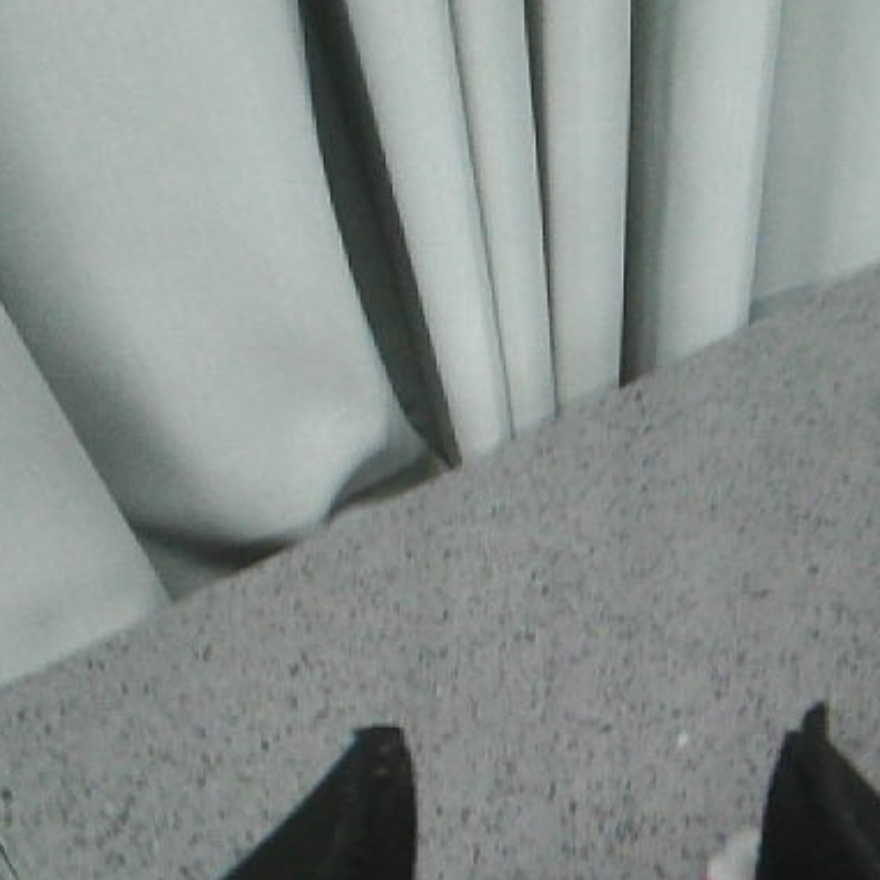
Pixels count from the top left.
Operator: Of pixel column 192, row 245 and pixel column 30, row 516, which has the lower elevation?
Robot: Pixel column 30, row 516
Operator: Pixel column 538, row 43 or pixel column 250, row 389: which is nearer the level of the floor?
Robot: Pixel column 250, row 389
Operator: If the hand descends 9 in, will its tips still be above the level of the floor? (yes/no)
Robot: No
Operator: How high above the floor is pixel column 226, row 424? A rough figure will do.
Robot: Approx. 1 in
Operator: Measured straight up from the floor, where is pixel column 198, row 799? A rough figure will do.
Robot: Approx. 0 in
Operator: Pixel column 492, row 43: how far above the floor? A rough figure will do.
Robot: Approx. 5 in
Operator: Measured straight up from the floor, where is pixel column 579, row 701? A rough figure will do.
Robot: Approx. 0 in
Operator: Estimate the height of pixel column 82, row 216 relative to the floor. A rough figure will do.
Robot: Approx. 4 in
